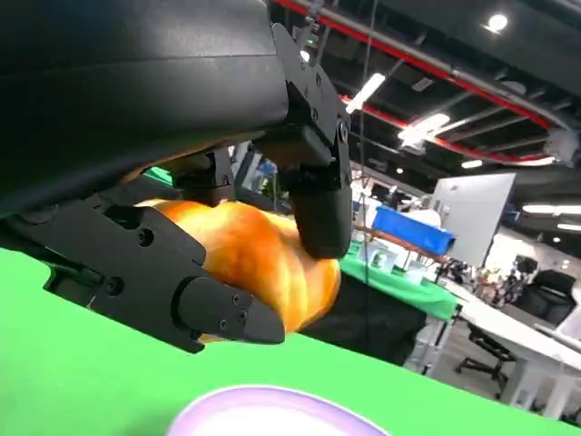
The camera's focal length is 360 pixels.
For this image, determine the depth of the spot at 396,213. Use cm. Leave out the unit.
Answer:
108.3
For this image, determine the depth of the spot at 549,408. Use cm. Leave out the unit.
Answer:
185.8
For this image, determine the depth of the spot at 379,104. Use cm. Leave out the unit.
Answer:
645.1
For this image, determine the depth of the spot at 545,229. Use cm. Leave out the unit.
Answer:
552.3
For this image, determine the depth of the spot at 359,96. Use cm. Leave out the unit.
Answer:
635.6
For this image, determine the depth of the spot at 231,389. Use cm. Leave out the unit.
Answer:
25.6
